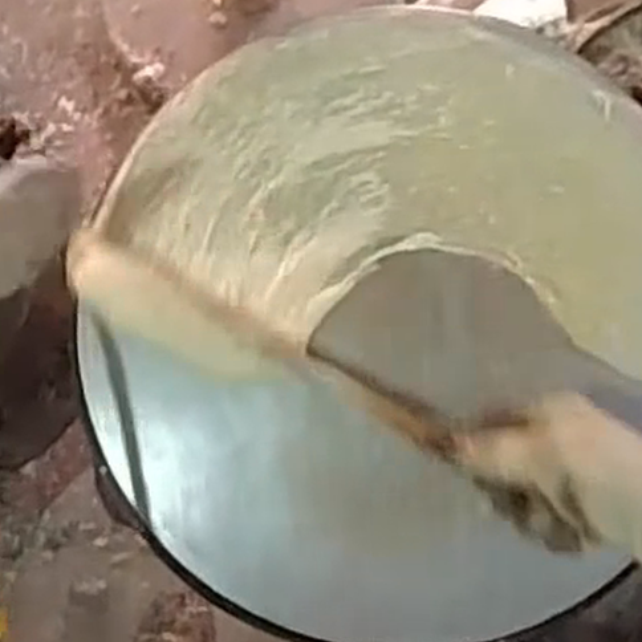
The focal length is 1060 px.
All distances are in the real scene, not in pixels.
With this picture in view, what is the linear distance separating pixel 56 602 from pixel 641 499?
1106mm

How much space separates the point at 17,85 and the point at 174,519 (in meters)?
1.073

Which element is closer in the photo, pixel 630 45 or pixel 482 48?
pixel 482 48

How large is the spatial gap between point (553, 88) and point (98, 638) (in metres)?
1.078

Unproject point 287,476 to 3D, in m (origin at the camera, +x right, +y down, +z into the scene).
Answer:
(-0.021, 0.096, 0.642)

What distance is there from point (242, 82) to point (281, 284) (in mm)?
132

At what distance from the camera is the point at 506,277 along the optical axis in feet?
2.144

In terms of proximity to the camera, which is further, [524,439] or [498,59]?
[498,59]

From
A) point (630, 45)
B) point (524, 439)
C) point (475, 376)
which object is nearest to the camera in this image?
point (524, 439)

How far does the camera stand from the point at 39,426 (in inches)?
44.54

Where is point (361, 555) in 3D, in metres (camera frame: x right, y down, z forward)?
(0.025, 0.143, 0.641)

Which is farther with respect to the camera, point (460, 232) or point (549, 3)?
point (549, 3)

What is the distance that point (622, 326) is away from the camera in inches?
25.77

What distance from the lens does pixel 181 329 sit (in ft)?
2.126

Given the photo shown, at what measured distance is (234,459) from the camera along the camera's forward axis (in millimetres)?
644

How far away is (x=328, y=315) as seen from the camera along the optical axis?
647 millimetres

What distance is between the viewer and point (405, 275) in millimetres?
653

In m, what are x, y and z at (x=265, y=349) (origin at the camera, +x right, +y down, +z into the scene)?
(-0.034, 0.017, 0.642)

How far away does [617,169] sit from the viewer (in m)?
0.675

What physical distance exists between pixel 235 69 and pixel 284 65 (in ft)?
0.102

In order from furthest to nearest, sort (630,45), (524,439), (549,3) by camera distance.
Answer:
(549,3) > (630,45) > (524,439)

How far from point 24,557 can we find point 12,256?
98.8cm

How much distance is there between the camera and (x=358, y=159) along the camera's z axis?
0.663 meters
